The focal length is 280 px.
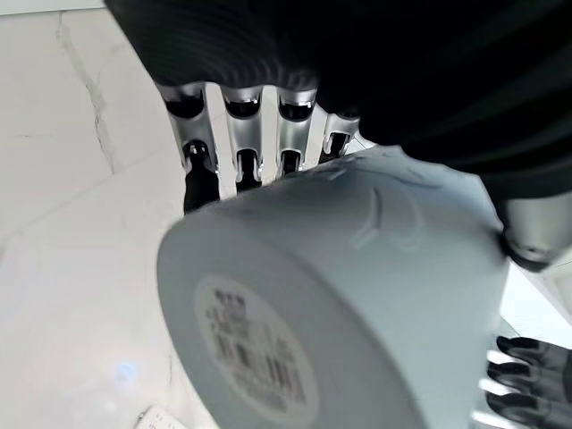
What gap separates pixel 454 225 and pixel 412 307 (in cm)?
3.5

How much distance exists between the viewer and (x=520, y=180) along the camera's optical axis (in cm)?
6.6

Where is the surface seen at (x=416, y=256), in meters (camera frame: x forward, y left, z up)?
(0.066, -0.029, -0.006)

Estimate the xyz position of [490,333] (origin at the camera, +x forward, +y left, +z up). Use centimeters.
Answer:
(7.1, -5.0, -2.6)

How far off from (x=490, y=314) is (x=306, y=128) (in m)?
0.110

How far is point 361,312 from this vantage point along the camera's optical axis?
0.180ft

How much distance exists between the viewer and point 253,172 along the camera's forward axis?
0.156 m

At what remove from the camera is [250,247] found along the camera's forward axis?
62mm

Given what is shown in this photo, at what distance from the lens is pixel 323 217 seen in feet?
0.205

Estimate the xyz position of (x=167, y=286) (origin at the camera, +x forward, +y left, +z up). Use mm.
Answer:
(90, 40, -18)

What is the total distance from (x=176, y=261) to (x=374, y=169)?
0.065m

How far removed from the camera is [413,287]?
0.062 meters

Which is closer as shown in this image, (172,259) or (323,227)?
(323,227)

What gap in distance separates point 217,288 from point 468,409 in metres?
0.063

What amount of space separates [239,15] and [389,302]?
0.234ft

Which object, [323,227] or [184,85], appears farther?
[184,85]

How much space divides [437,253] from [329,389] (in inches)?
1.65

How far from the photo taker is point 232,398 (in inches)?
3.27

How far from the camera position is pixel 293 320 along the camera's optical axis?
0.063 metres

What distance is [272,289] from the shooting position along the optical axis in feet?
0.206
